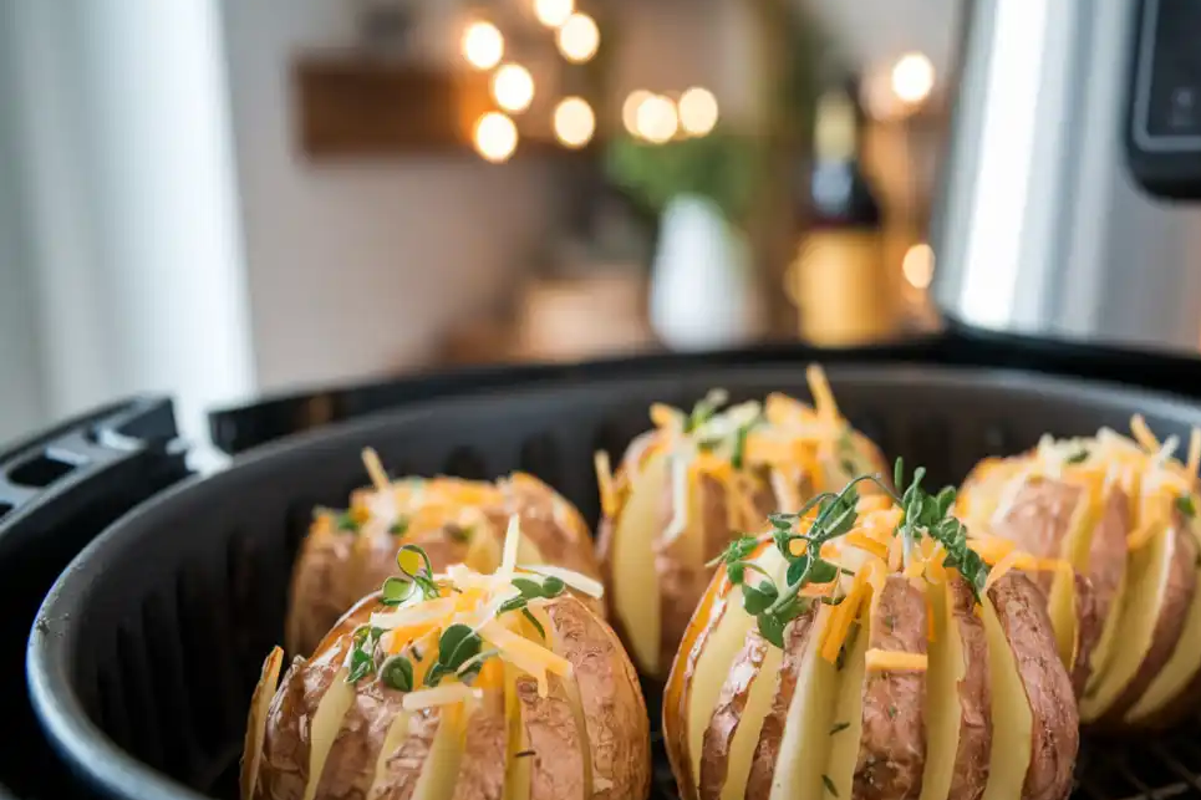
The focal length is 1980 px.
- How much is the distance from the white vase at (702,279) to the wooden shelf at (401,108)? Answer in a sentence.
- The real-world distance between the white vase at (702,279) and the wooden shelf at (401,108) is approximately 0.48 m.
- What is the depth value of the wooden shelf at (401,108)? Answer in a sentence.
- Seen from the camera, the wooden shelf at (401,108) lies at a depth of 2.34 m.
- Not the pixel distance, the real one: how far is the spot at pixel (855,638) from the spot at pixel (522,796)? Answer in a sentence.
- The vector from the spot at pixel (855,638) to the spot at pixel (522,796) has a length of 0.14 m.
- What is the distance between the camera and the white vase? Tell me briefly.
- The white vase sits 2.62 m from the camera.
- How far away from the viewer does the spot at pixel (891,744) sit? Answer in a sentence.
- The spot at pixel (891,744) has a depth from the camera of 0.74 m.
